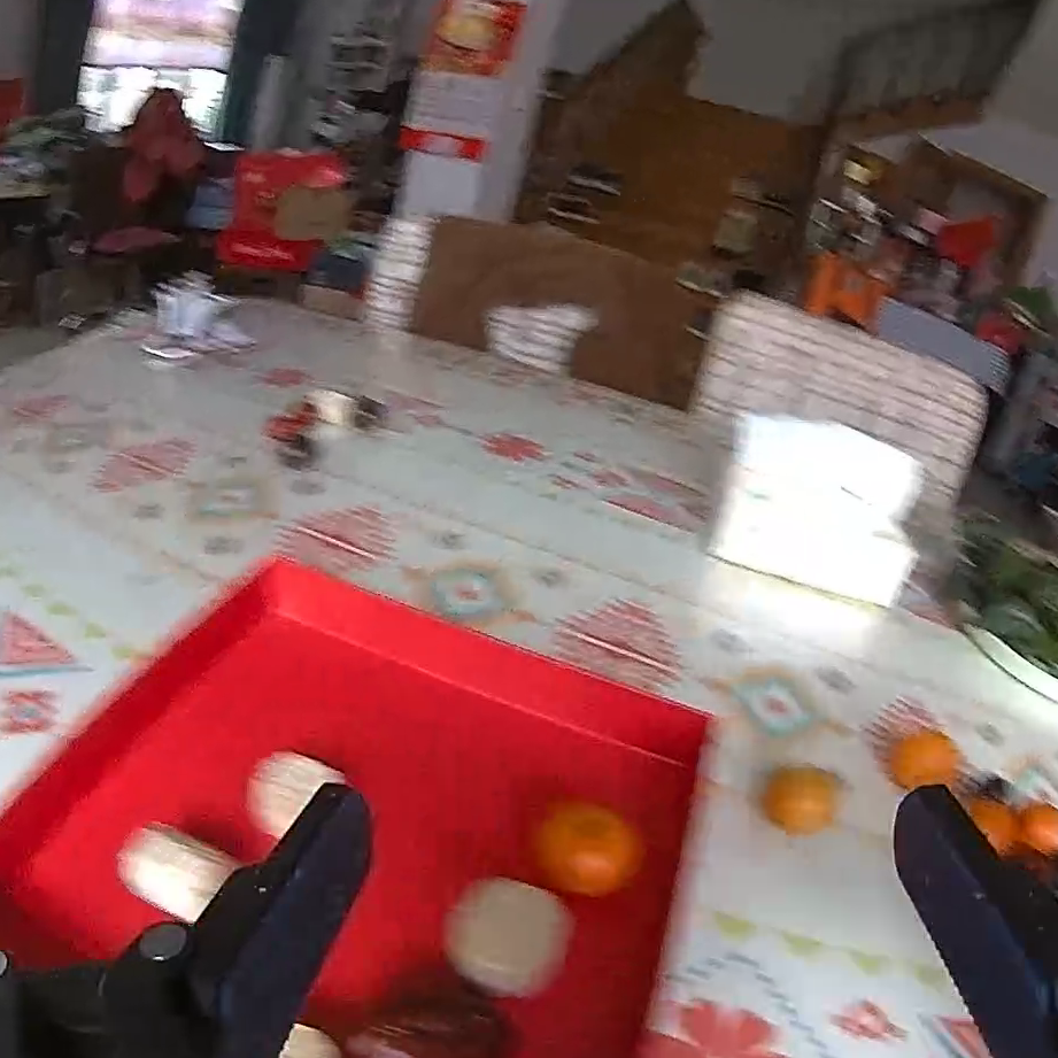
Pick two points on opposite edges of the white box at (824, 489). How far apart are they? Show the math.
Actual size ≈ 11.8 cm
Edges: (799, 585), (842, 426)
Size in pixels = √((842 − 799)² + (585 − 426)²) = 165 px
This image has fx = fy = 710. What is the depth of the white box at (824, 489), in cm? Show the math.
Depth = focal length × actual size / size in pixels = 710 × 11.8 / 165 = 50.8 cm
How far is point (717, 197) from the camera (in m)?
3.379
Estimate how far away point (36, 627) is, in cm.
26.7
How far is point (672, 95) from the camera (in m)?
3.693
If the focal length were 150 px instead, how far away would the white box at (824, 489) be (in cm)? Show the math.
Depth = focal length × actual size / size in pixels = 150 × 11.8 / 165 = 10.7 cm
